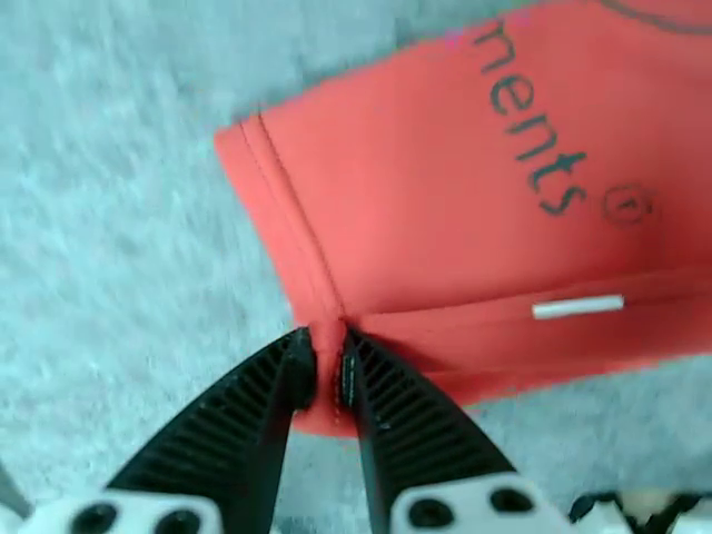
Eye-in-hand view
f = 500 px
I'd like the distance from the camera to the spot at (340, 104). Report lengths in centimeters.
Around 15.3 centimeters.

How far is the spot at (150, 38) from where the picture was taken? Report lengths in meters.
Around 0.163 meters.

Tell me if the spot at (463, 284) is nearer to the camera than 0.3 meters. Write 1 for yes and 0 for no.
1

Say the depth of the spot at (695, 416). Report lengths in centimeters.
Around 23.7 centimeters.

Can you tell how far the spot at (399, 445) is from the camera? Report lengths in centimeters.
Around 8.8 centimeters.

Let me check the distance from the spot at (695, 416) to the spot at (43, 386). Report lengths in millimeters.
Around 303 millimeters.

